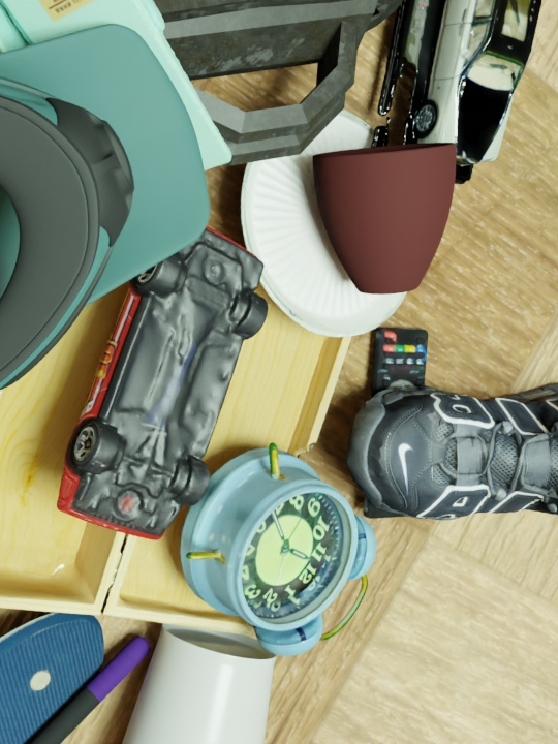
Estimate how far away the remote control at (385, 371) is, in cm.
70.1
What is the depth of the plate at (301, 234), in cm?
63.9
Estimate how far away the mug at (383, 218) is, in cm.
61.3
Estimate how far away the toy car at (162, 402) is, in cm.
56.5
